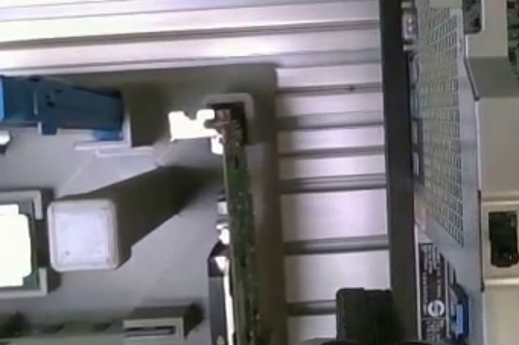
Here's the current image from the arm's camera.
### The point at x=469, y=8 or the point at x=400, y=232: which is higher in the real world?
the point at x=469, y=8

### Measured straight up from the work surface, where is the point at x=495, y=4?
6.1 in

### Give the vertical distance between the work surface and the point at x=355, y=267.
0.0 in

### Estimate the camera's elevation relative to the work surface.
14.9 in

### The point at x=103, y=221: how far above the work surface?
5.7 in

